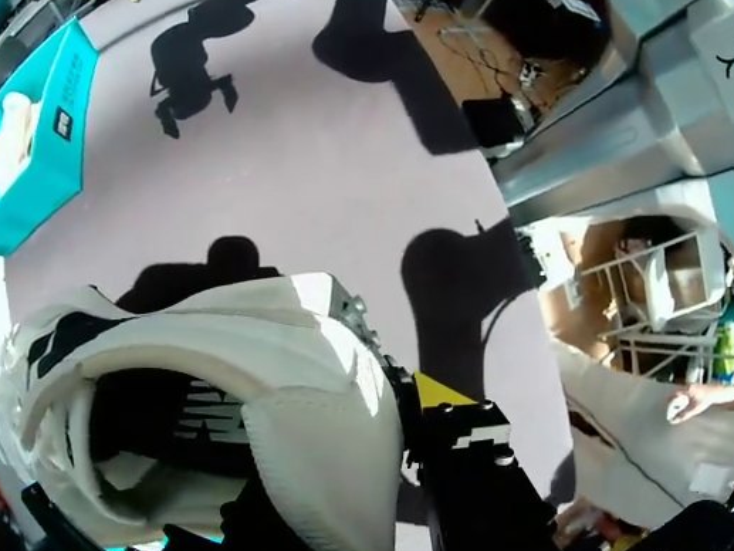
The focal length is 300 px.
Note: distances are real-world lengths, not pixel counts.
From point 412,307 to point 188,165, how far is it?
373 millimetres

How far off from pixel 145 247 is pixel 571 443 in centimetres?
82.3

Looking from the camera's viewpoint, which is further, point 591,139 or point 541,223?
point 541,223

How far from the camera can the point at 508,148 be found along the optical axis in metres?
0.920

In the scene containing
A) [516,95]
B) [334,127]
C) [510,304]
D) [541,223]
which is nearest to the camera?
[334,127]

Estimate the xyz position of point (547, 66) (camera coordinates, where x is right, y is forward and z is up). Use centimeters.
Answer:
(123.6, 143.1, 145.8)

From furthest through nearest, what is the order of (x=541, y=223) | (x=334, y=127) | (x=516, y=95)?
(x=516, y=95), (x=541, y=223), (x=334, y=127)

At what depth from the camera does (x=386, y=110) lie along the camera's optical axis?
0.404 metres

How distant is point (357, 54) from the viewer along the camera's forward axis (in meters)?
0.401

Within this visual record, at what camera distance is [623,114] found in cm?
33.3

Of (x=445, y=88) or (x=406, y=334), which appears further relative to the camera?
(x=445, y=88)

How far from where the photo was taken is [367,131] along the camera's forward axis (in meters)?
0.397

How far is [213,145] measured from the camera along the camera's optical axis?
35.8cm

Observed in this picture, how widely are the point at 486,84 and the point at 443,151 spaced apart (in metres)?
1.375

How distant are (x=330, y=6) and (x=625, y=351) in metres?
2.236

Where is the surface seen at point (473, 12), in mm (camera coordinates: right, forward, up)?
(629, 1238, 1635)

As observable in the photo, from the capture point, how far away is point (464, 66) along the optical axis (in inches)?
51.83

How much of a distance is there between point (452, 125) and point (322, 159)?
0.703 ft

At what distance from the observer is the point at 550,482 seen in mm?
425

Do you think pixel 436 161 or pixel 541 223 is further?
pixel 541 223

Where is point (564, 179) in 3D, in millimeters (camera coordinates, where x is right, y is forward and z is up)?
(449, 554, 216)

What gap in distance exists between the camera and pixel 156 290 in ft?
1.101

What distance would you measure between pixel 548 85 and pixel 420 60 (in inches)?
67.56
